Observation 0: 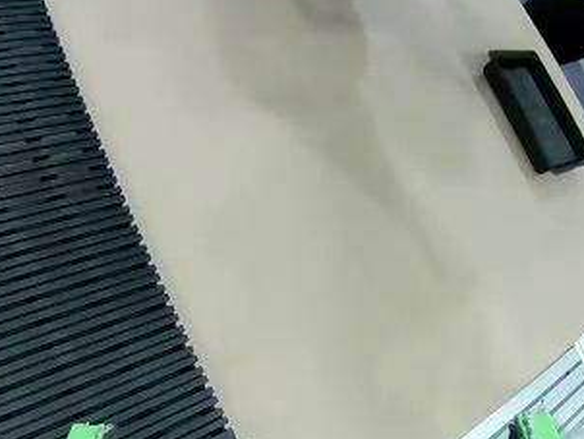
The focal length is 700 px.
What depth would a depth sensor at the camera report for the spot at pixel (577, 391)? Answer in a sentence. The distance from the camera to the spot at pixel (577, 391) is 999 mm.
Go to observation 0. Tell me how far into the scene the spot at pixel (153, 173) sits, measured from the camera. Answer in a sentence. From where the picture was taken, the spot at pixel (153, 173) is about 550 mm away.
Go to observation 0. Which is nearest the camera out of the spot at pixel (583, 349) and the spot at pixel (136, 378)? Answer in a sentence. Of the two, the spot at pixel (583, 349) and the spot at pixel (136, 378), the one nearest the camera is the spot at pixel (136, 378).
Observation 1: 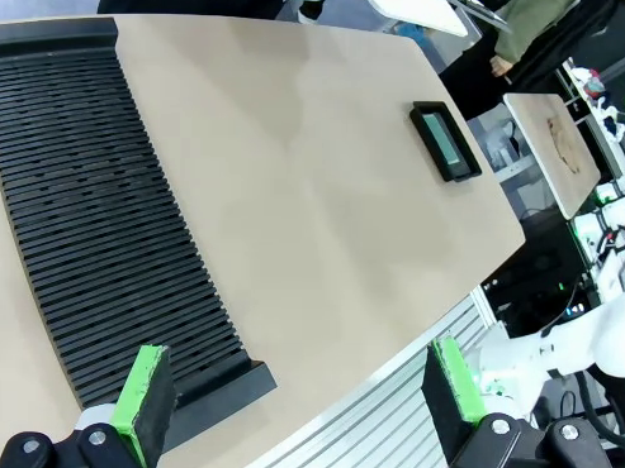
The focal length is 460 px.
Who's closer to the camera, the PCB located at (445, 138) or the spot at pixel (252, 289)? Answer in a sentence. In the depth comparison of the PCB located at (445, 138) and the spot at pixel (252, 289), the closer one is the spot at pixel (252, 289).
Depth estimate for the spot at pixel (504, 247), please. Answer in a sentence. Along the camera's viewing axis, the spot at pixel (504, 247) is 975 mm out.
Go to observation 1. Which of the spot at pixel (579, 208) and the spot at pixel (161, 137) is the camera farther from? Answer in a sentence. Checking the spot at pixel (579, 208) against the spot at pixel (161, 137), the farther from the camera turns out to be the spot at pixel (579, 208).
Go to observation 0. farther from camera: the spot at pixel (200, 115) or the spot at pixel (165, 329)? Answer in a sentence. Of the spot at pixel (200, 115) and the spot at pixel (165, 329), the one farther from the camera is the spot at pixel (200, 115).
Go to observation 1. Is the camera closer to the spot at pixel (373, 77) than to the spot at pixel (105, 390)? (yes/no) No
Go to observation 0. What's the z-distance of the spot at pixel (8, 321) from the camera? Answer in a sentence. The camera is separated from the spot at pixel (8, 321) by 411 mm.
